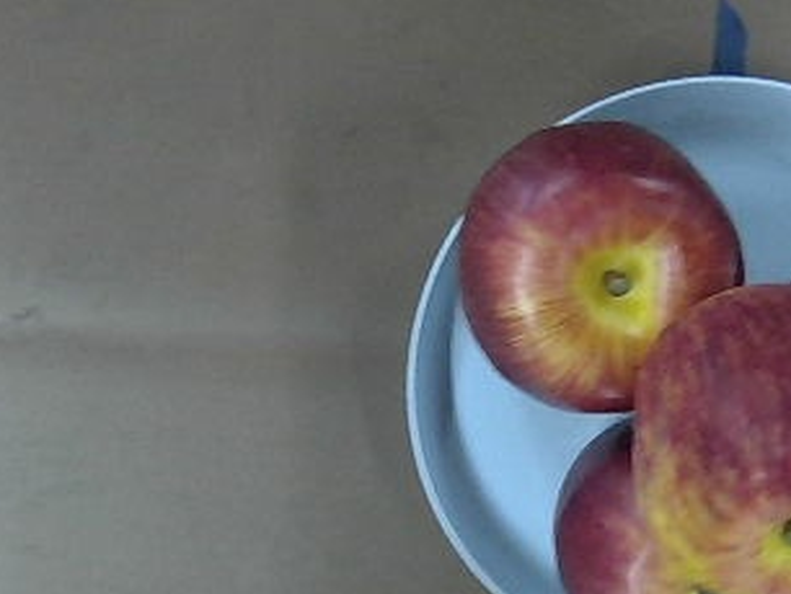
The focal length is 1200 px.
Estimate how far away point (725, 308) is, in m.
0.274
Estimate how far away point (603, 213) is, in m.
0.299
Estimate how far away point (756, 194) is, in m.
0.366
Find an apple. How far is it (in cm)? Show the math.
Location: (598, 233)
Edges: (495, 365), (676, 149)
Span in the image = sqrt((676 - 495)^2 + (365 - 149)^2) = 282 px
Physical span ≈ 7.2 cm
Distance = focal length * physical span / span in the image = 1200 * 7.2 / 282 = 30.6 cm
